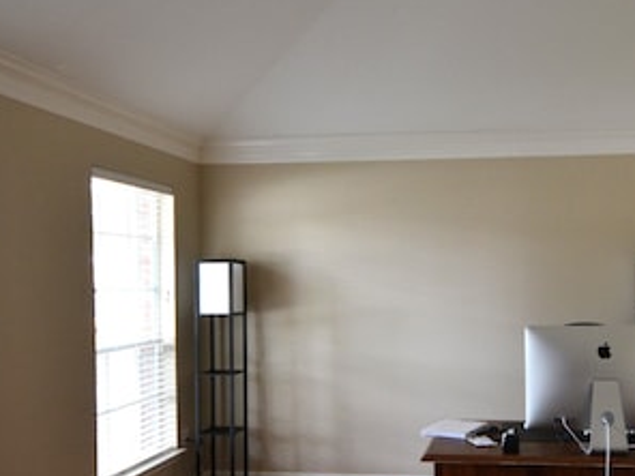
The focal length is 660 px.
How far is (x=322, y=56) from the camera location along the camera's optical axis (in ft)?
13.9

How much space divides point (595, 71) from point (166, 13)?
8.09ft

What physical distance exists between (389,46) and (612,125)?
1657 millimetres

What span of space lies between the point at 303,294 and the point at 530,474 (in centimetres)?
257

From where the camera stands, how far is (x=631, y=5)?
349cm

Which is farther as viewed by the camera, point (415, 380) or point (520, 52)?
point (415, 380)

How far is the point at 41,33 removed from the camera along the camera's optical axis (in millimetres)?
3231

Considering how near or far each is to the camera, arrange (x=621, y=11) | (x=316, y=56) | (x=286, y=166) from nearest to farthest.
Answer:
(x=621, y=11) < (x=316, y=56) < (x=286, y=166)

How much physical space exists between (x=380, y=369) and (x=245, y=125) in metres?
2.00

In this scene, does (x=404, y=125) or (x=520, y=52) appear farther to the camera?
(x=404, y=125)

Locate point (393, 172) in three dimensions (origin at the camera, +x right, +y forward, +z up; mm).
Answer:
(576, 4858, 471)

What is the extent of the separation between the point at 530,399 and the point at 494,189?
7.24ft

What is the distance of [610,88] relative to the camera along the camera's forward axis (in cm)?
408

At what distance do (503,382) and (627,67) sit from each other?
2.25 m

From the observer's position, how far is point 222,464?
16.7 ft

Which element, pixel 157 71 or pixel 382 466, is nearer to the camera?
pixel 157 71

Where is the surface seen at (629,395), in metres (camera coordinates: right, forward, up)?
(1.34, 2.62, -0.67)

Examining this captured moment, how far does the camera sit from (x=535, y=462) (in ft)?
8.50

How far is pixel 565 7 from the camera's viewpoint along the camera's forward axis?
356 cm

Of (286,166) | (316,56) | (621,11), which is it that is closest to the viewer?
(621,11)

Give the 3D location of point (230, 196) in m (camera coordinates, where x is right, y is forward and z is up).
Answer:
(-0.61, 5.15, 0.30)

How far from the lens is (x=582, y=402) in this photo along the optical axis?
2.67 meters

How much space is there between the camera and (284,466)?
4.96 m
